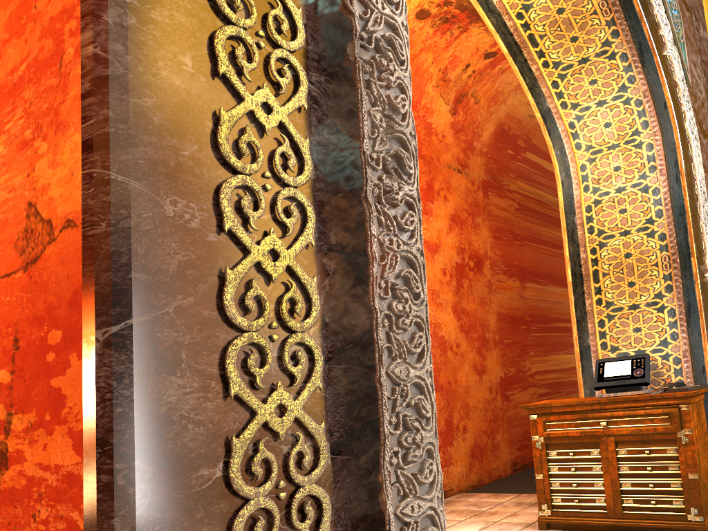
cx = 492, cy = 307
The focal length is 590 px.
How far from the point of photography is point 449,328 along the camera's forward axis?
23.5 ft

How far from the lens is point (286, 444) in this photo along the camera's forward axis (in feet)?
4.21

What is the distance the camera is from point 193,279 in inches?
45.6

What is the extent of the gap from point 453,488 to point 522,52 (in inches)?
184

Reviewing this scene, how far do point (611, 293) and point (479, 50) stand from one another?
3.78 meters

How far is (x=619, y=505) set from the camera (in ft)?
14.9

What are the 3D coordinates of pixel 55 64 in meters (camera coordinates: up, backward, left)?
(0.48, -1.15, 0.87)

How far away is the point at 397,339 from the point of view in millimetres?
1471

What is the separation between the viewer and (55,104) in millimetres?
1142

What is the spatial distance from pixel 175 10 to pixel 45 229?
1.66 feet

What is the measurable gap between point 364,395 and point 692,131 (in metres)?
4.21

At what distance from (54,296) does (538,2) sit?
427cm

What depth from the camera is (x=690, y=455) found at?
4286 millimetres

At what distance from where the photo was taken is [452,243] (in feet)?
24.6

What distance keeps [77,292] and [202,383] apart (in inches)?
10.6

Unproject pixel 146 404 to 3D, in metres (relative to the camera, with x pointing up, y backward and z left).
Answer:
(-0.17, -1.05, 0.62)

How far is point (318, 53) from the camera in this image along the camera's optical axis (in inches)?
60.3

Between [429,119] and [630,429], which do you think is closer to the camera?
[630,429]

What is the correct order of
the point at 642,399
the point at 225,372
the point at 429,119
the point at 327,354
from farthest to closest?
the point at 429,119, the point at 642,399, the point at 327,354, the point at 225,372

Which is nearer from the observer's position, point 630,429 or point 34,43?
point 34,43

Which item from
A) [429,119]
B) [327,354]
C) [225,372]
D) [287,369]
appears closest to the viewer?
[225,372]

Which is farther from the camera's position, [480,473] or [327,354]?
[480,473]

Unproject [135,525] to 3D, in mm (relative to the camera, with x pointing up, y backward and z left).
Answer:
(-373, -1009, 611)
